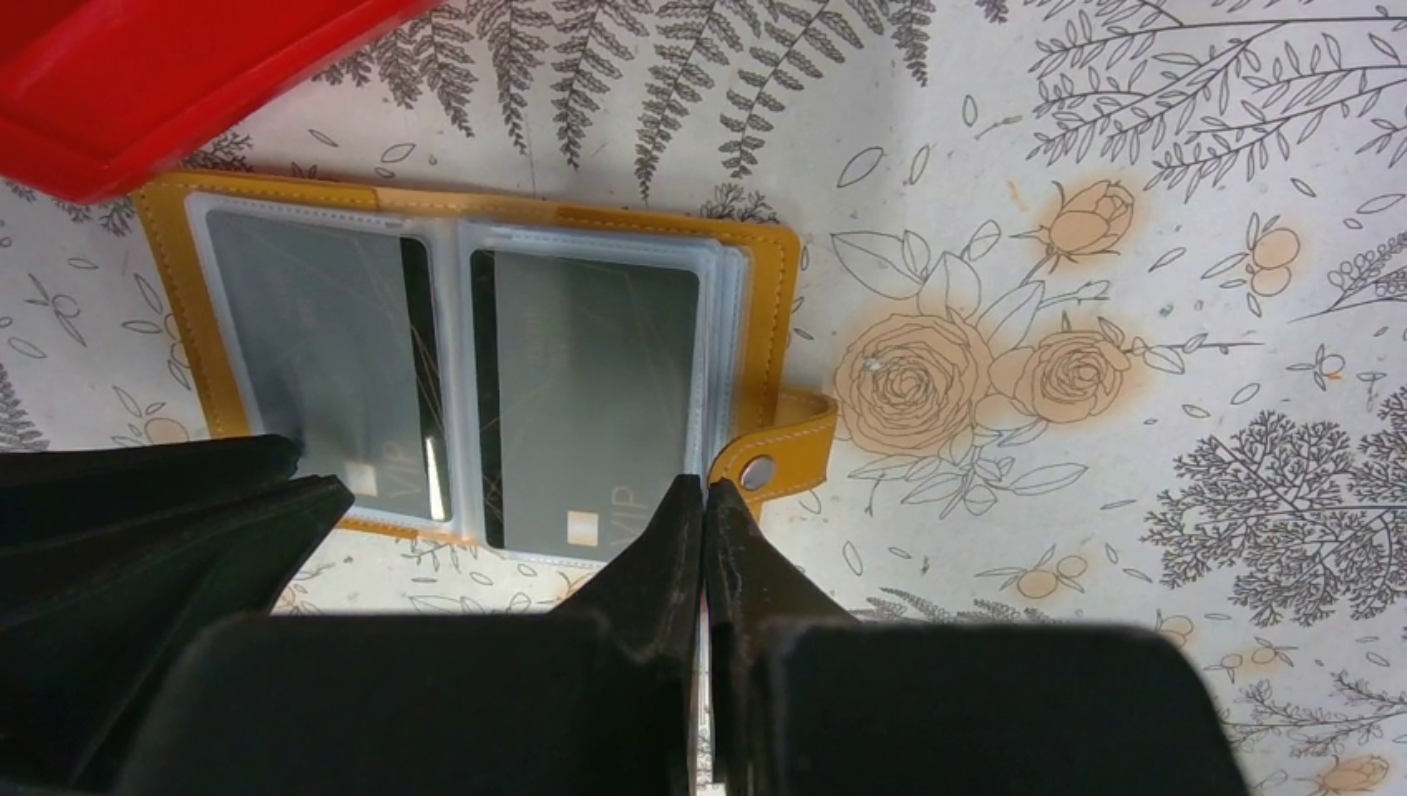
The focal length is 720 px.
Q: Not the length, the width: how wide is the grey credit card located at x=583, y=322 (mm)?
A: 54
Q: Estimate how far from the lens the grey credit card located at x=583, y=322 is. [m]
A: 0.172
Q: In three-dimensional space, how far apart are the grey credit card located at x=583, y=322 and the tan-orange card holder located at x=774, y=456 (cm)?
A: 5.5
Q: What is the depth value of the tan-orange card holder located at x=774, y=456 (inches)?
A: 6.6
